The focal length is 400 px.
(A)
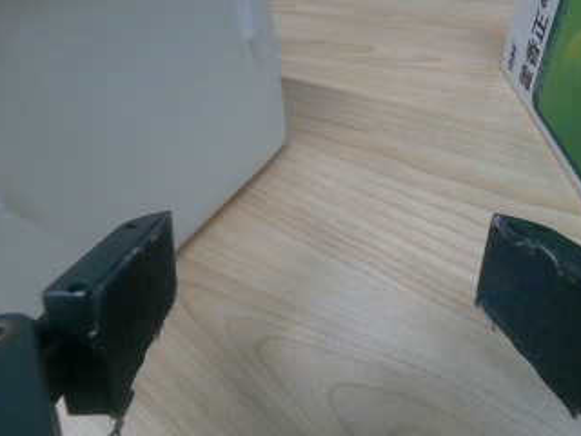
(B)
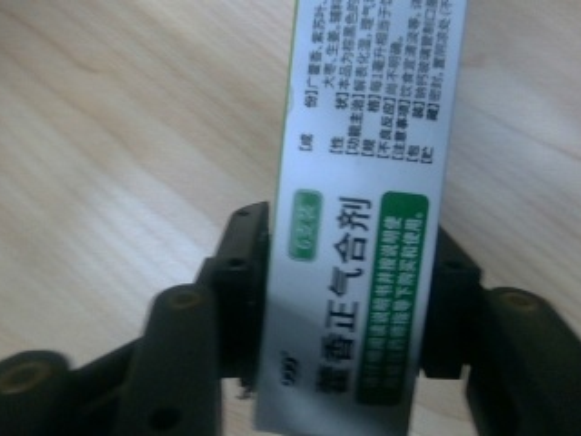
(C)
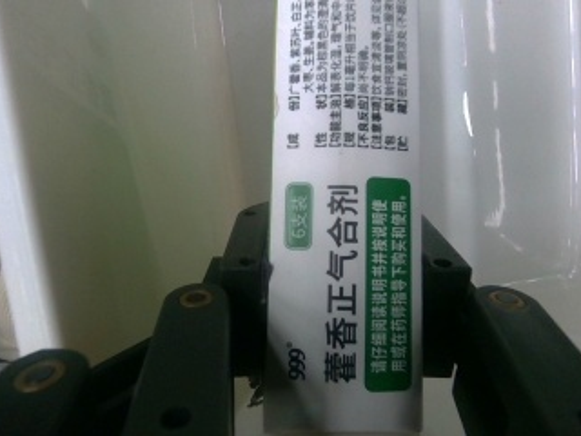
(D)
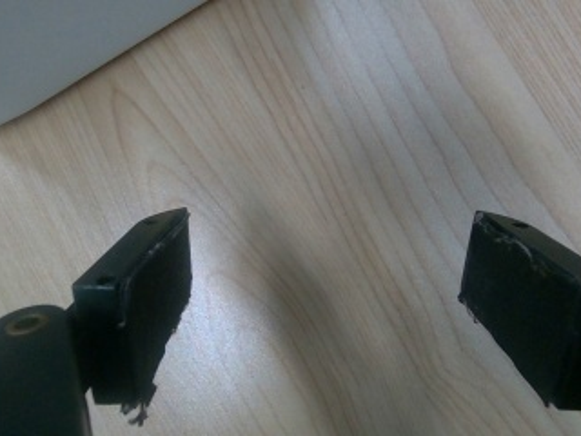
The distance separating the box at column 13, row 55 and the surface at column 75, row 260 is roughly 6.9 centimeters.
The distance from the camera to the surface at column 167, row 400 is 13.8 centimeters.
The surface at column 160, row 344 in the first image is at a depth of 14.2 centimeters.
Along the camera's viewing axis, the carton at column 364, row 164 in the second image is 7.2 centimeters out.
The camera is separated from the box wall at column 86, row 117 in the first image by 11.3 centimeters.
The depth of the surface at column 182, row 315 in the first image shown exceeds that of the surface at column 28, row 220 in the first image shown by 4.1 centimeters.
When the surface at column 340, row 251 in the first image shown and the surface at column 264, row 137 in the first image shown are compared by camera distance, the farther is the surface at column 264, row 137 in the first image shown.
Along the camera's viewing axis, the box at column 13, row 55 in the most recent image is 11.2 centimeters out.
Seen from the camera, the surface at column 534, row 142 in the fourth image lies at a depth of 14.0 centimeters.
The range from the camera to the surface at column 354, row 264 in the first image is 15.7 centimeters.
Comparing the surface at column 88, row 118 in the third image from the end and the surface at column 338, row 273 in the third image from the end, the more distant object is the surface at column 88, row 118 in the third image from the end.
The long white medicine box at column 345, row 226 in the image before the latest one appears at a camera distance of 7.3 centimeters.
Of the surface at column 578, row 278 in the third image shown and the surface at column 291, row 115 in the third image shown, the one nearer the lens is the surface at column 291, row 115 in the third image shown.
